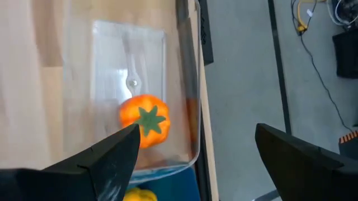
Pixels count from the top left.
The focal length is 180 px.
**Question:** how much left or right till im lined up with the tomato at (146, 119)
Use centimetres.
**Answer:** Around 6.0 cm left.

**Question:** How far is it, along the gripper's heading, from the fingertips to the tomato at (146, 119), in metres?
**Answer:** Still 0.131 m.

